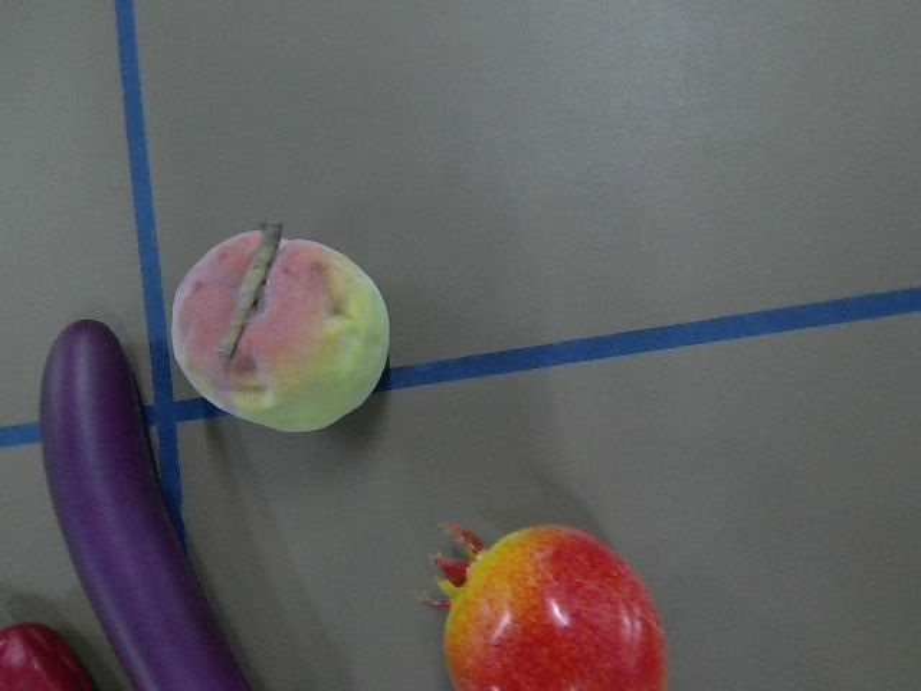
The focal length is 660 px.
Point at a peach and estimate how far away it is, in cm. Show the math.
Position in the image: (305, 359)
Opposite edges: (181, 281), (378, 379)
Size in pixels = √((378 - 181)² + (379 - 281)²) = 220 px
True size ≈ 8.5 cm
Depth = focal length × true size / size in pixels = 660 × 8.5 / 220 = 25.5 cm
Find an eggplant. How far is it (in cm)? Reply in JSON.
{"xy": [146, 593], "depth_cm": 27.7}
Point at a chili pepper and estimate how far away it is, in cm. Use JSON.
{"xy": [39, 661], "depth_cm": 29.1}
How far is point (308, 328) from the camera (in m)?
0.242
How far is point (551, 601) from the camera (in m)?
0.223
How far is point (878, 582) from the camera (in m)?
0.268
